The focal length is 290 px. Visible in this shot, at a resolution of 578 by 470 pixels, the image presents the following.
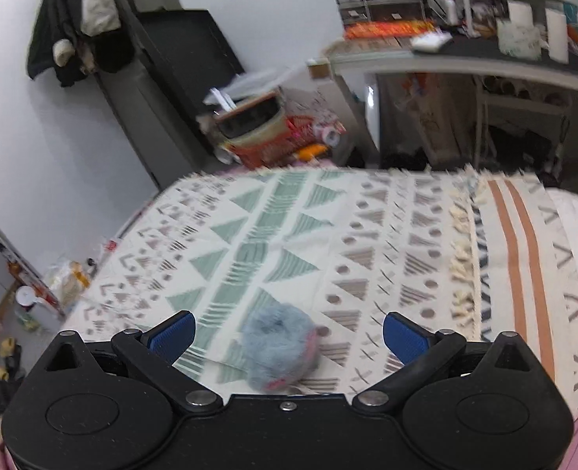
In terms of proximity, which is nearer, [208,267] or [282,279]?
[282,279]

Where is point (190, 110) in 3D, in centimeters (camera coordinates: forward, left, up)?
(72.4, 27.0, 34.3)

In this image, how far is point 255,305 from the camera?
15.30 inches

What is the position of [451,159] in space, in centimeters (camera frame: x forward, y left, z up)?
(72.2, -46.0, 21.5)

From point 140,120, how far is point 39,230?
0.798 m

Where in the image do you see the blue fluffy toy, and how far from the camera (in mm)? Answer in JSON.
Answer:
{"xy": [280, 345], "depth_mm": 273}

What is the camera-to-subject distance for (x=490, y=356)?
65 mm

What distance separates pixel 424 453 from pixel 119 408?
0.060m

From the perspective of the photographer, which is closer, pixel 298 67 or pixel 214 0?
pixel 298 67

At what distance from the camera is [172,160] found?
1515 millimetres

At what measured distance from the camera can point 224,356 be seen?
1.115ft

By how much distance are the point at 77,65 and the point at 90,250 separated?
3.205ft

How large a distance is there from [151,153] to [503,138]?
170.6 centimetres

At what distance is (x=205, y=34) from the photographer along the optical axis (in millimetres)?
819

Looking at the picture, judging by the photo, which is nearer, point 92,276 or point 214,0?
point 214,0

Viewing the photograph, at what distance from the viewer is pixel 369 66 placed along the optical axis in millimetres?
420

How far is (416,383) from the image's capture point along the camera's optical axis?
0.060 metres

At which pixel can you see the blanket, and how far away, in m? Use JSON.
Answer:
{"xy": [378, 235], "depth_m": 0.417}

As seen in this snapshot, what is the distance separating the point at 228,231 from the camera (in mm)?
543
